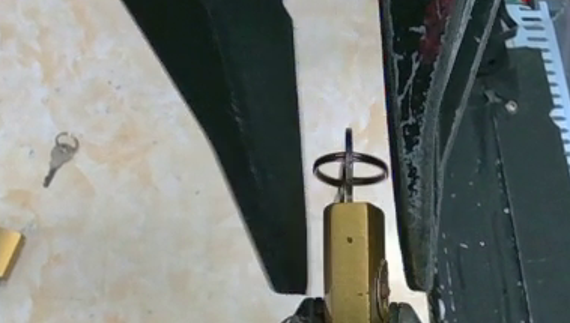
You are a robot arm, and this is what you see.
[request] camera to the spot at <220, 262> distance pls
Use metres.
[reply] 0.445
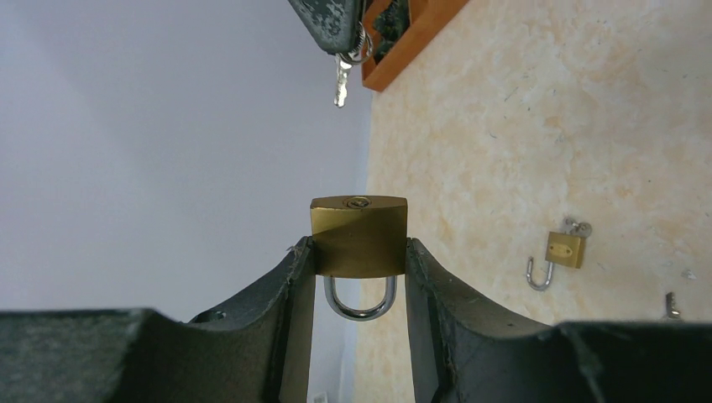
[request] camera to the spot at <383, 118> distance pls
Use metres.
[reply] 0.752
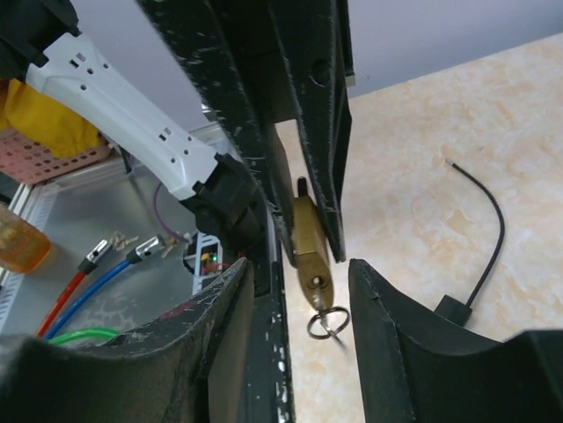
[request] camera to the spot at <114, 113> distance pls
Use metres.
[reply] 0.409
